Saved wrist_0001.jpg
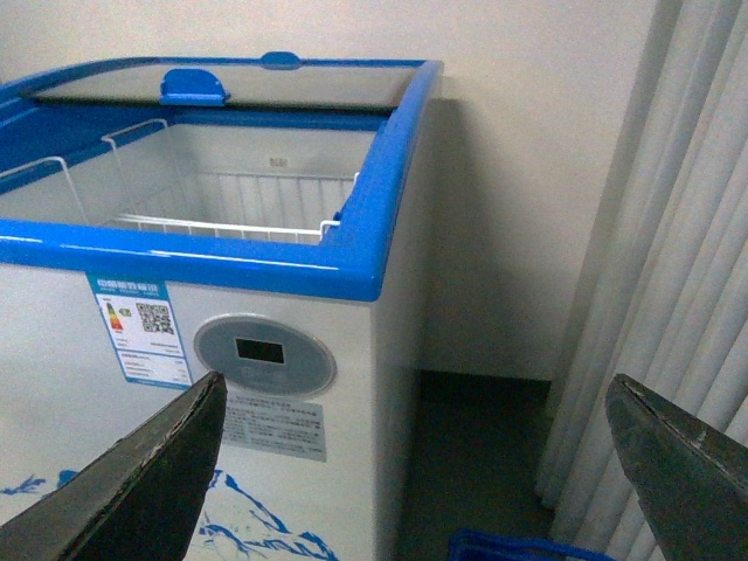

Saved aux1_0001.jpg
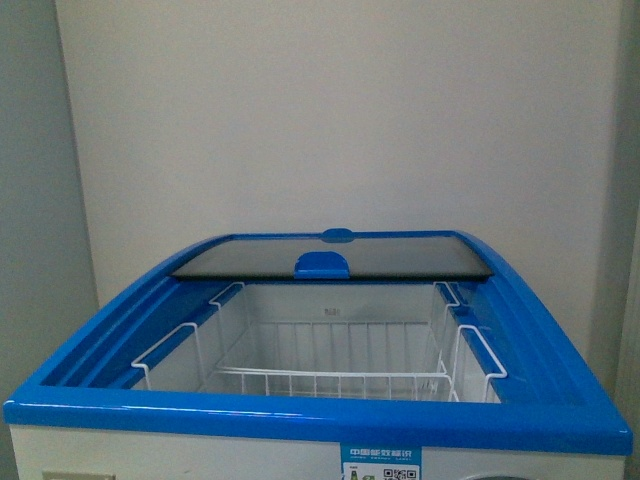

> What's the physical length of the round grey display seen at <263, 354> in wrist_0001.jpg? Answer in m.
0.105m
